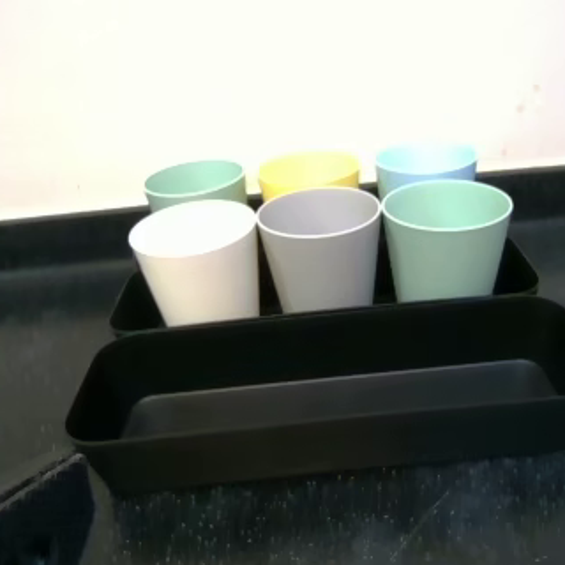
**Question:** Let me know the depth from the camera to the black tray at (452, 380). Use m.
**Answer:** 0.342 m

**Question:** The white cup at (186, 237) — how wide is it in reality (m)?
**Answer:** 0.067 m

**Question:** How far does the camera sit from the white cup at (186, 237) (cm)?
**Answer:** 37.1 cm

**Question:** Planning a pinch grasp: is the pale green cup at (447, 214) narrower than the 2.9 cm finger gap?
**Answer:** no

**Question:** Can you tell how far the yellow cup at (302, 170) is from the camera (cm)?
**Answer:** 44.5 cm

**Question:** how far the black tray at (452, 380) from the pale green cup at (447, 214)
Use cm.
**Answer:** 11.1 cm

